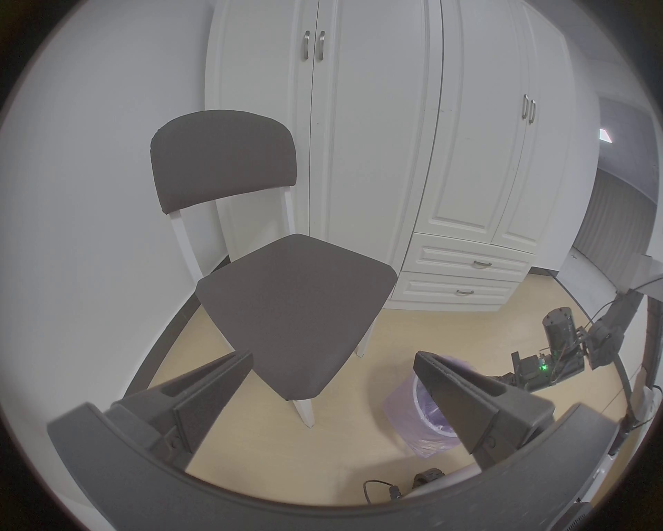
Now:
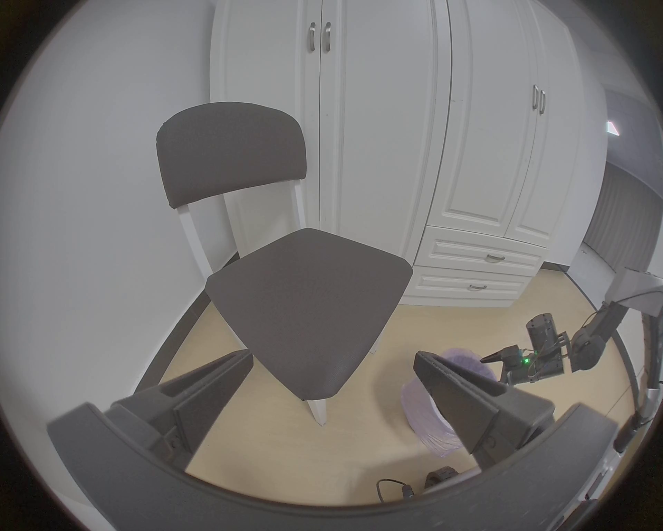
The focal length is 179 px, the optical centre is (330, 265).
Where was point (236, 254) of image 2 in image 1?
[227, 258]
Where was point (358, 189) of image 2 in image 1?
[347, 197]
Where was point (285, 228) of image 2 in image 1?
[275, 234]
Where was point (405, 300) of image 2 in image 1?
[392, 305]
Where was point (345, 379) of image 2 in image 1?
[328, 380]
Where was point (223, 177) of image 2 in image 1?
[215, 183]
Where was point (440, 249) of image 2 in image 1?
[427, 255]
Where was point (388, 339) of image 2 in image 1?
[376, 343]
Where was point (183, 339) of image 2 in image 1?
[173, 342]
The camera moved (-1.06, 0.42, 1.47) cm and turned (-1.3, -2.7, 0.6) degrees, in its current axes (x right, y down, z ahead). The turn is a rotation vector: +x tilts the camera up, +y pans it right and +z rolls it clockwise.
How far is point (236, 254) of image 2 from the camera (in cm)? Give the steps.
Same point in image 1: (227, 258)
Lens distortion: too large to triangulate
Depth ≈ 108.2 cm
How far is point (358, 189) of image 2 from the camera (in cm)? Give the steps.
Same point in image 1: (347, 197)
Lens distortion: small
With the camera's turn undone = (347, 197) rotated by (1.3, 2.7, -0.6) degrees = (355, 192)
Parallax in x = 355 - 358 = -3 px, too small to triangulate
Depth ≈ 57.9 cm
